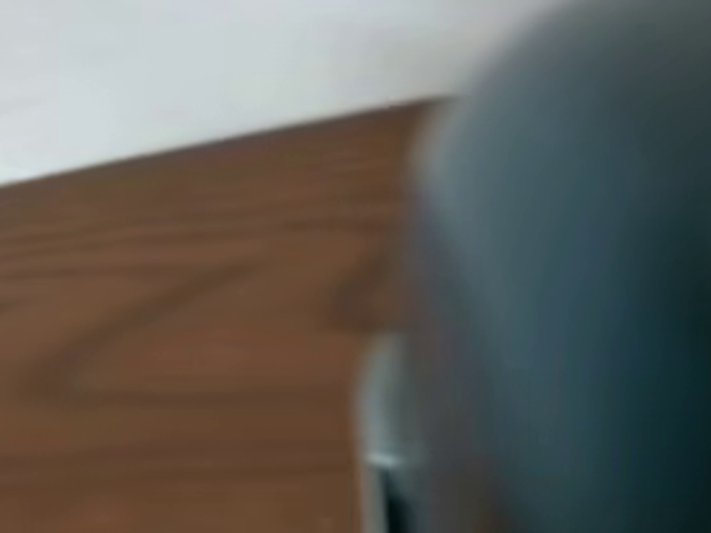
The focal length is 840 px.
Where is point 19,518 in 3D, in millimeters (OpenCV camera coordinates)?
(-138, 104, 329)

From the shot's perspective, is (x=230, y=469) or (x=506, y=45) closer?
(x=230, y=469)

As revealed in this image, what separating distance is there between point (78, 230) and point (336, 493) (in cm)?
17.7

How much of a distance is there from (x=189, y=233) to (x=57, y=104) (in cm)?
7.9

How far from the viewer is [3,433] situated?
348 mm

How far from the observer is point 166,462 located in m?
0.327

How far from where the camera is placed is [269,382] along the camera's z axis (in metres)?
0.334

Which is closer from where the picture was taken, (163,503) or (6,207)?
(163,503)

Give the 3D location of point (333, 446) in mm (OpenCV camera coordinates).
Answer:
(-9, 69, 317)

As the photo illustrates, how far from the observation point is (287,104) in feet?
1.231

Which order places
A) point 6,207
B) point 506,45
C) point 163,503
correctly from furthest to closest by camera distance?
point 6,207 > point 506,45 > point 163,503

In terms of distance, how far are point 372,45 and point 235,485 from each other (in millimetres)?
184

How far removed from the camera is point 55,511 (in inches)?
12.89

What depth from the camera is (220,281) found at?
14.15 inches

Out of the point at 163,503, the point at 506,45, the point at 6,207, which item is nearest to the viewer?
the point at 163,503

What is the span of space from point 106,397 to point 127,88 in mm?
132

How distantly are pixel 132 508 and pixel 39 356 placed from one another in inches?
3.38

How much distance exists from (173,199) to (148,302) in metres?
0.052

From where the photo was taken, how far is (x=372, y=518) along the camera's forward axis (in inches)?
8.10

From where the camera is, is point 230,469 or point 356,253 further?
point 356,253

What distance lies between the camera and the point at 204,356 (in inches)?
13.58

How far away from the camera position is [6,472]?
1.114 ft

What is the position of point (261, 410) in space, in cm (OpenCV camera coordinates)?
(-3.8, 5.8, 32.9)
